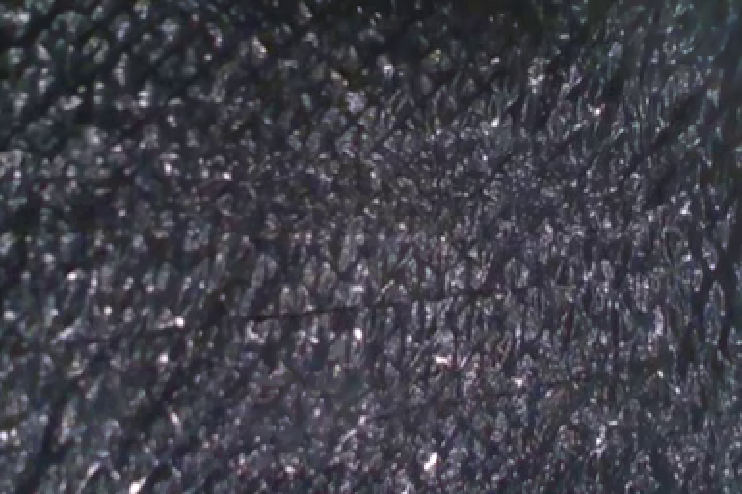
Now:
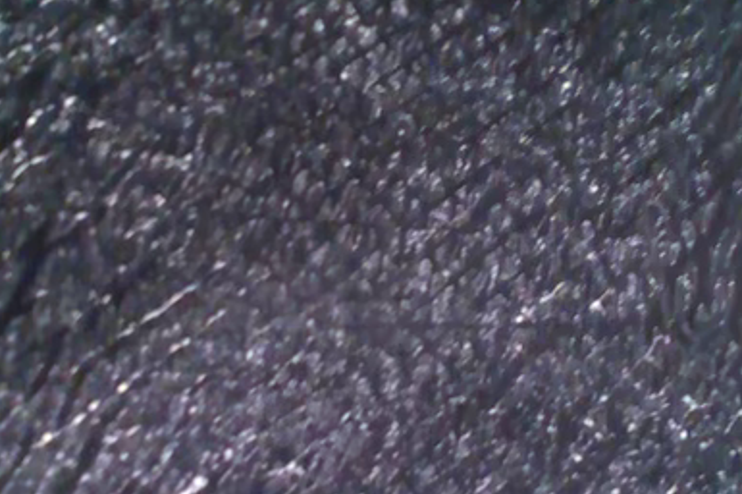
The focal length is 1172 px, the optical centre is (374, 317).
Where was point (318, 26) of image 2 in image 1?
[305, 99]
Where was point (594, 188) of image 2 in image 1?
[608, 223]
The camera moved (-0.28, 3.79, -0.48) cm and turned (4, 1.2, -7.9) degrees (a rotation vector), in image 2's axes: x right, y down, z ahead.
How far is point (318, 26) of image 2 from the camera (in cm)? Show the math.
Same point in image 1: (305, 99)
Lens distortion: small
With the camera's turn undone = (305, 99) rotated by (-4, -1.2, 7.9) degrees = (306, 173)
Disparity in y = 173 - 26 = 147 px
Pixels from centre = 173 - 317 = -144 px
Depth = (focal length * move down - pixels from centre * move ahead) / disparity = (1172 * 3.79 - (-144) * (-0.48)) / 147 = (4441.88 - 69.12) / 147 = 4372.76 / 147 = 29.7 cm
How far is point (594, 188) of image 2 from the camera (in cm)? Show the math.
Same point in image 1: (608, 223)
Lens distortion: small
With the camera's turn undone = (608, 223) rotated by (-4, -1.2, 7.9) degrees = (587, 336)
Disparity in y = 336 - 188 = 148 px
Pixels from centre = 336 - 317 = 19 px
Depth = (focal length * move down - pixels from centre * move ahead) / disparity = (1172 * 3.79 - 19 * (-0.48)) / 148 = (4441.88 - (-9.12)) / 148 = 4451 / 148 = 30.1 cm
